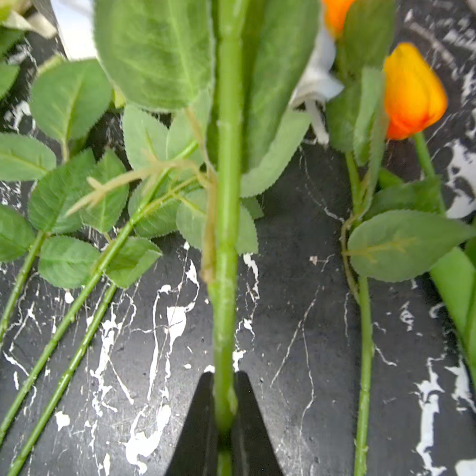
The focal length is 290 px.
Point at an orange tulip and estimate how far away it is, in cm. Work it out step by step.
Pixel: (414, 91)
Edge pixels: (410, 44), (418, 131)
Apparent span = √((418 − 410)² + (131 − 44)²) = 87 px
Physical span ≈ 4.4 cm
Depth = focal length × physical span / apparent span = 290 × 4.4 / 87 = 14.7 cm
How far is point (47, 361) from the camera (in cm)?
19.9
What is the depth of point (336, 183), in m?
0.178
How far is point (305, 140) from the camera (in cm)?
18.5
